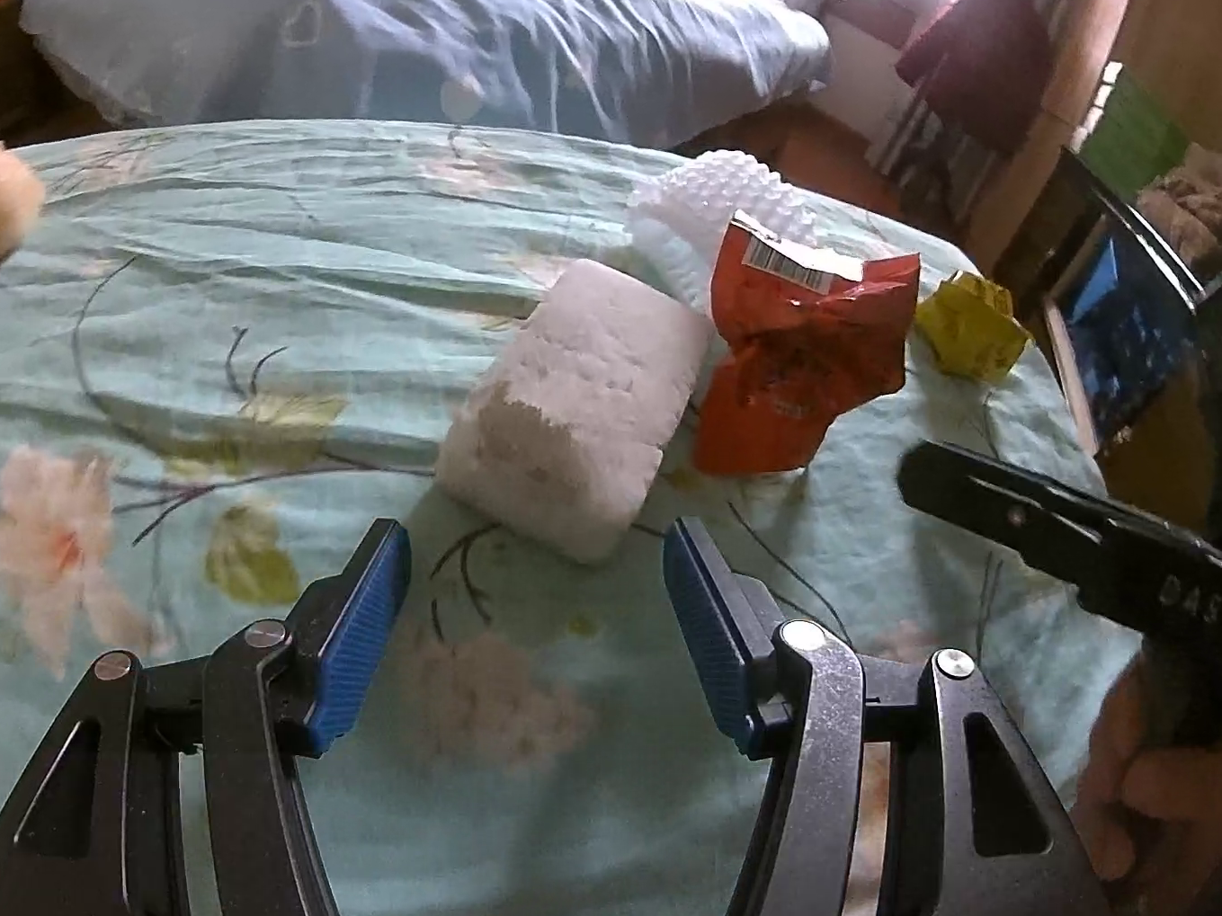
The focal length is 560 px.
Suppose the right side of the image were blacked out. Would the crumpled yellow wrapper at (969, 323) be hidden?

yes

If the white foam block at (571, 417) slid steadily rightward across the picture while the crumpled red snack wrapper at (795, 352) stayed put, would their side-to-side gap shrink at first?

yes

In a horizontally flipped copy of this image, which side of the crumpled yellow wrapper at (969, 323) would the white foam block at (571, 417) be on, right or left?

right

